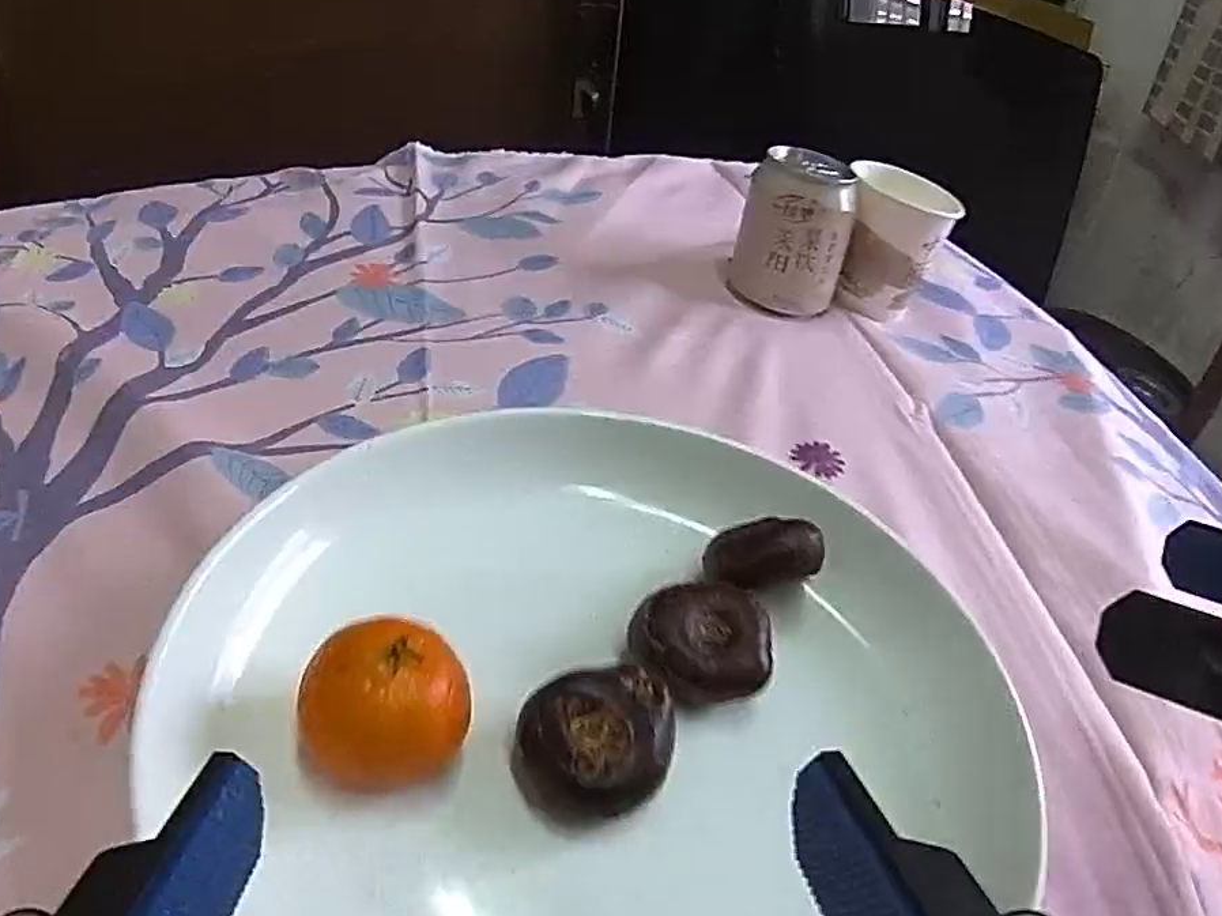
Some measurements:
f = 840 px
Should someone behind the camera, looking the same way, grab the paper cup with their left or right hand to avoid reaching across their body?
right
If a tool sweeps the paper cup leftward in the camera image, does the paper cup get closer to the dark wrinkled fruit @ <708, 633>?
yes
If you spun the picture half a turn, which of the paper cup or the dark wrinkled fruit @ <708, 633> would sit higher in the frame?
the dark wrinkled fruit
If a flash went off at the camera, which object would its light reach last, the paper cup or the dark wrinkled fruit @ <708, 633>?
the paper cup
